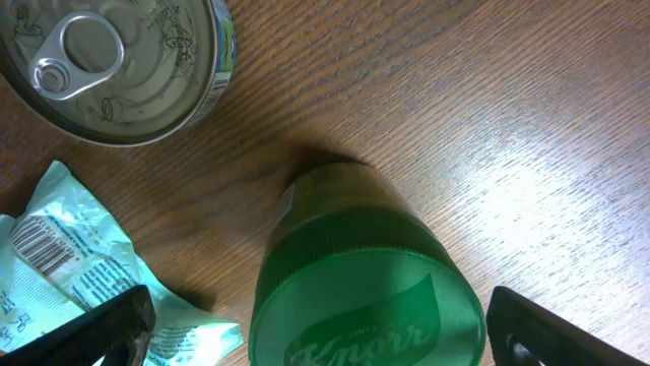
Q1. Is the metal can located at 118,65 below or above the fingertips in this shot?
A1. above

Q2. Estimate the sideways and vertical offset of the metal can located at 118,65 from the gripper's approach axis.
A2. left by 2.8 inches; up by 2.4 inches

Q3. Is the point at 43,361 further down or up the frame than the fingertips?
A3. down

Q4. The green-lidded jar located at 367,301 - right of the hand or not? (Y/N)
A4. Y

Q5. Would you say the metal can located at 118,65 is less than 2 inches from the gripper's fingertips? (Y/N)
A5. N

